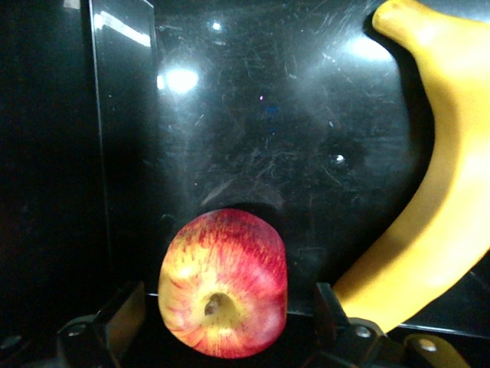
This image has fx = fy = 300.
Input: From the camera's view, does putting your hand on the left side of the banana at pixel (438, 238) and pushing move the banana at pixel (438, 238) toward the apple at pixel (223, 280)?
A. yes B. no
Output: B
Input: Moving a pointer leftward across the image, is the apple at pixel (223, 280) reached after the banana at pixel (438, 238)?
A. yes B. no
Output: A
